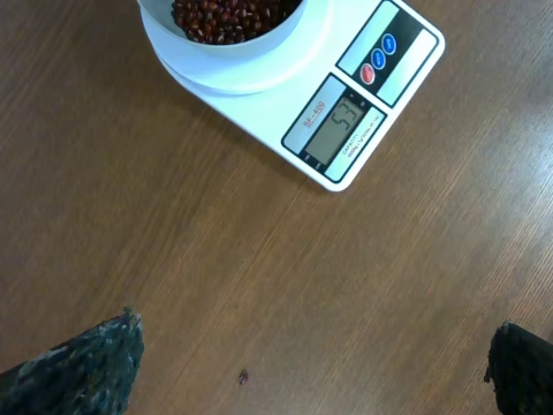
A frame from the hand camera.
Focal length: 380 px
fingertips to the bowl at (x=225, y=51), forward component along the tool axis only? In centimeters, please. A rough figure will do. 20 cm in the pointing direction.
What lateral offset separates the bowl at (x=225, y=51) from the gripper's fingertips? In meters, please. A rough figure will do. 0.06 m to the left, approximately.
